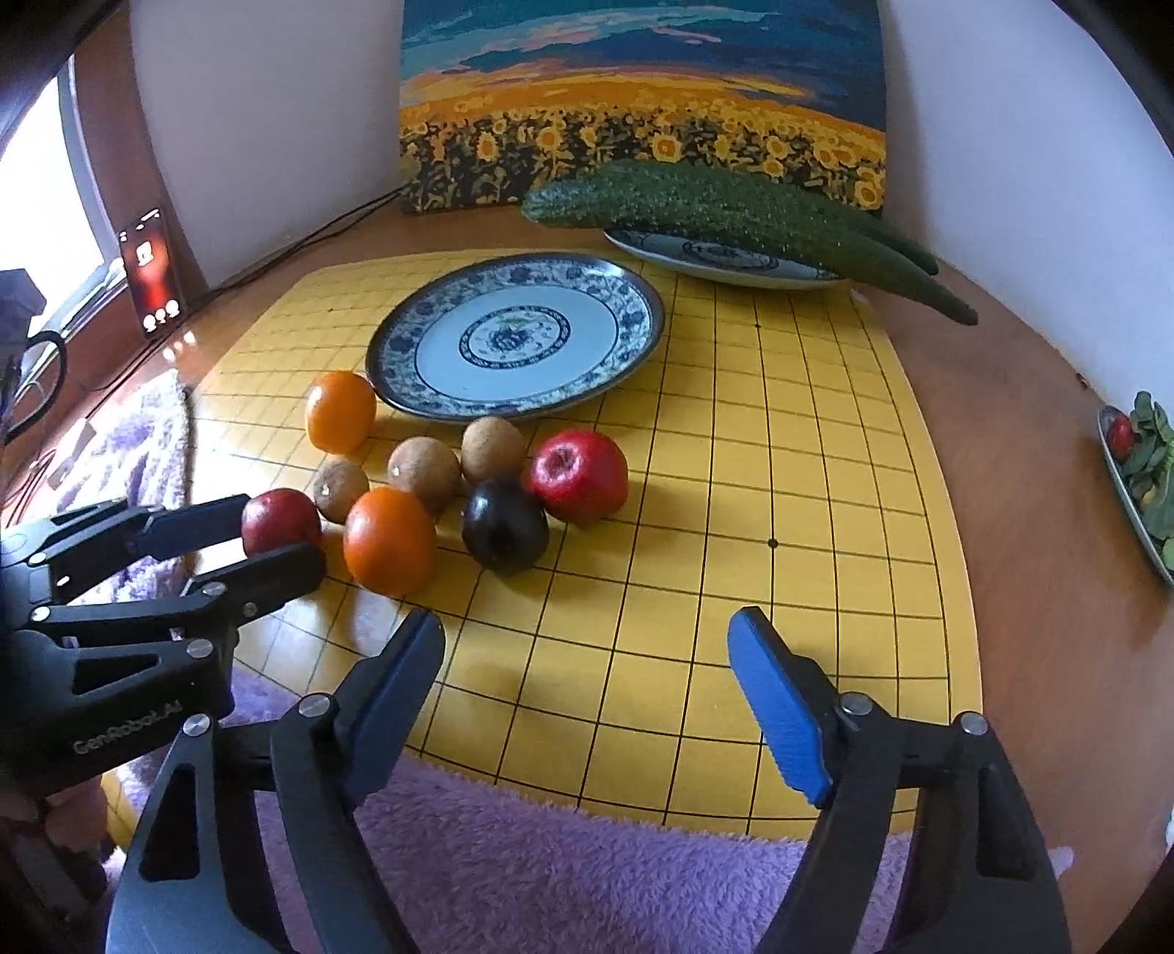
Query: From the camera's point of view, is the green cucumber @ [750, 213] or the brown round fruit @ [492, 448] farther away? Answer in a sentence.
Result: Depth comparison of the brown round fruit @ [492, 448] and the green cucumber @ [750, 213]: the farther is the green cucumber.
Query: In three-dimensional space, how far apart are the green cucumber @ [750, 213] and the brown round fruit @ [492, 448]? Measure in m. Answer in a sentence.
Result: Taking depth into account, the green cucumber @ [750, 213] and the brown round fruit @ [492, 448] are 0.192m apart.
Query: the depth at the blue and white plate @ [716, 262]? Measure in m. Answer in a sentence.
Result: Looking through the camera, the blue and white plate @ [716, 262] is about 0.259m away.
